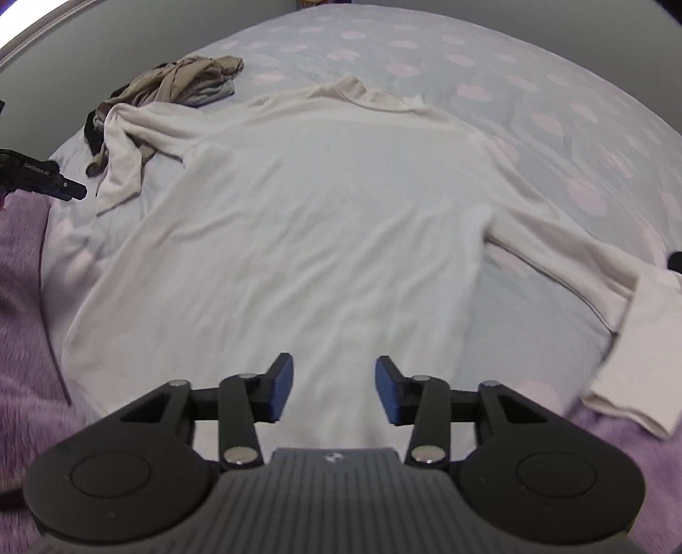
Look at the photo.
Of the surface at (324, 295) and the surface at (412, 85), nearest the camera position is the surface at (324, 295).
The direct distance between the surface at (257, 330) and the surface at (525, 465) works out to 0.258 m.
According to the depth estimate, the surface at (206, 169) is 0.394 m from the camera.
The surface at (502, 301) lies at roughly 0.279 m from the camera.
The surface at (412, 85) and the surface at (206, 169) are 0.390 m apart.
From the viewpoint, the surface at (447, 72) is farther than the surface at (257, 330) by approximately 0.238 m.
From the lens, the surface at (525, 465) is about 0.048 m away.
